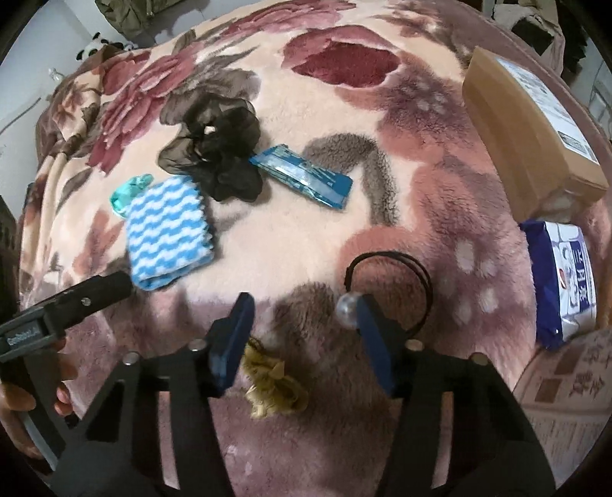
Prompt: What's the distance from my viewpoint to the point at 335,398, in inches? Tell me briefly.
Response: It's 5.1 in away.

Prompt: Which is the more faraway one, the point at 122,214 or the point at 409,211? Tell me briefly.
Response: The point at 122,214 sits farther back.

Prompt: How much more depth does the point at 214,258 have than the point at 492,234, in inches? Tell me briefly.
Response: About 2.2 in further away.

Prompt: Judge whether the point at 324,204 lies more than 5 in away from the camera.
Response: Yep.

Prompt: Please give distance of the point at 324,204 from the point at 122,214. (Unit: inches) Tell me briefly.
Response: roughly 9.8 in

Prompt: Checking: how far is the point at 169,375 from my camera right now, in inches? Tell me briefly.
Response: 2.4 in, roughly.

